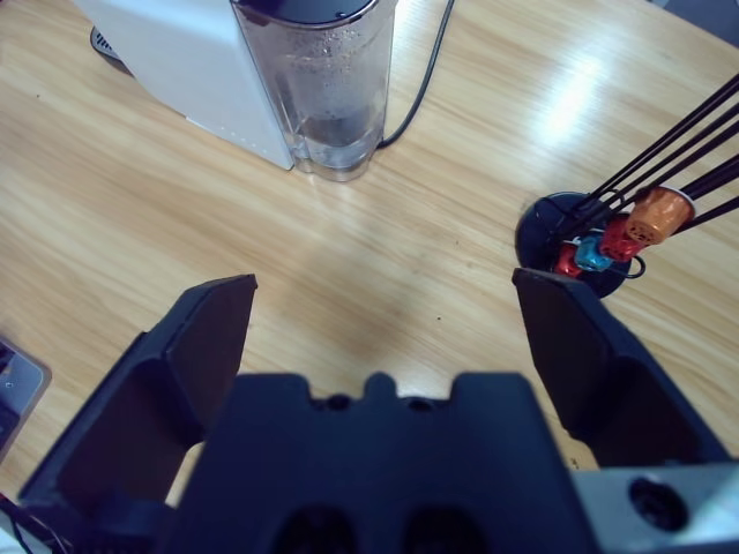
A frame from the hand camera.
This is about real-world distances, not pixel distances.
- Report the point-to-point distance between the spot at x=397, y=141 and the spot at x=506, y=230. A rough figure will do.
- The distance is about 6 inches.
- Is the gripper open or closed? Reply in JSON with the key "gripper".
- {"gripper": "open"}
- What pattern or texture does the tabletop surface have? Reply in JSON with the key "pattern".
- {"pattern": "wood grain"}
- Is the spot at x=616, y=433 nearer the camera than the capsule stand at x=577, y=237 is? Answer yes or no.
- yes
- Which object, the spot at x=588, y=132 or the spot at x=635, y=394, has more distance to the camera?
- The spot at x=588, y=132 lies farther out.
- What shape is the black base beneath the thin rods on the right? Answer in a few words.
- Round, like a disc
